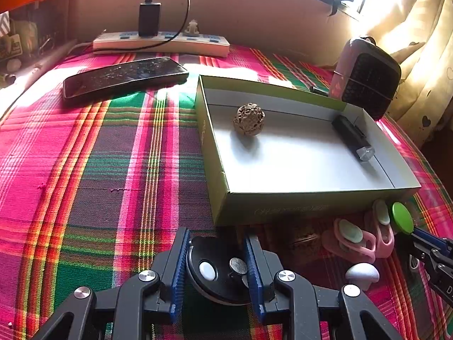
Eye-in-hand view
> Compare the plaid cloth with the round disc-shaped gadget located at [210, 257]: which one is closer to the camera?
round disc-shaped gadget
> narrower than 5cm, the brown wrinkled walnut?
yep
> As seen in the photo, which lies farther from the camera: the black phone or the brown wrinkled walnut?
black phone
